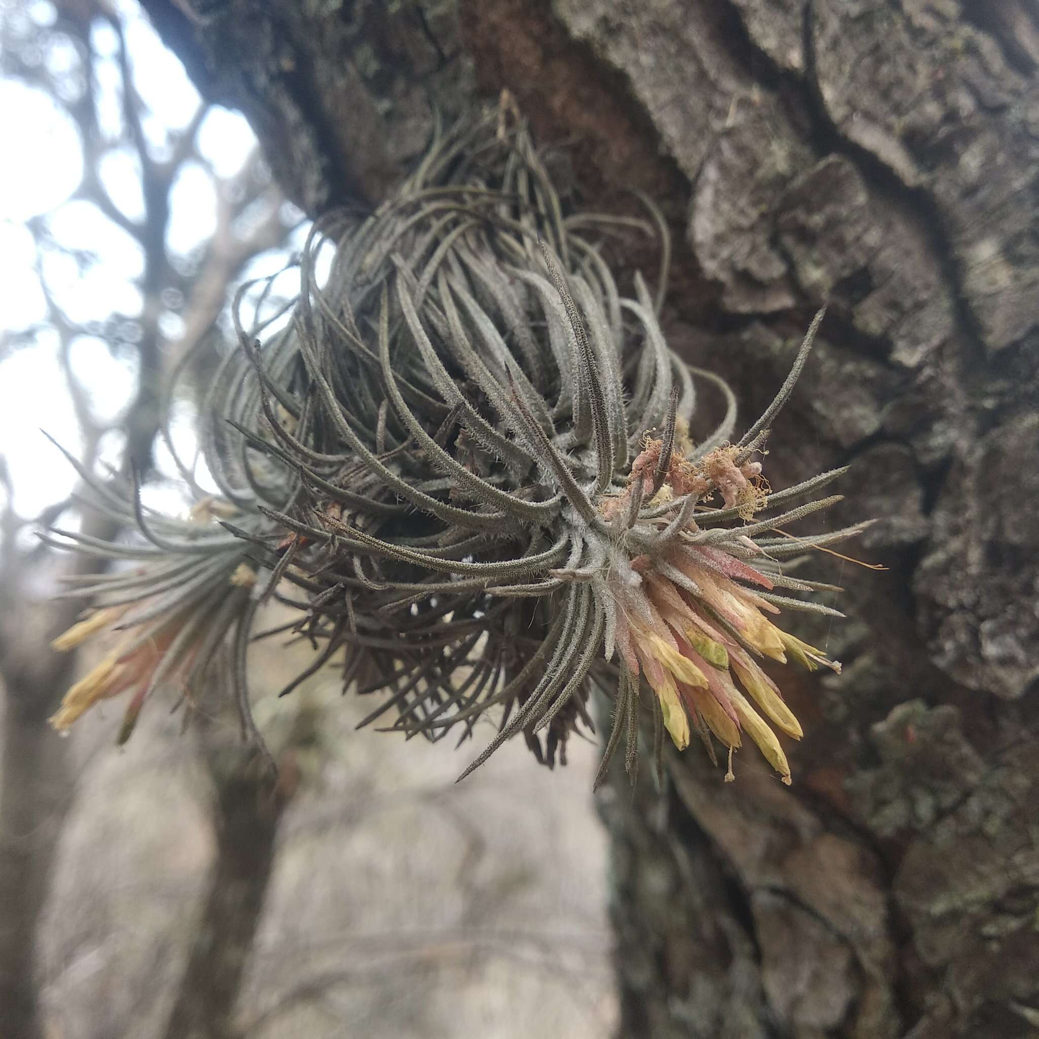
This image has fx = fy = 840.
Query: I need the width of the yellow tubular flower at (762, 736).
Result: 3 millimeters
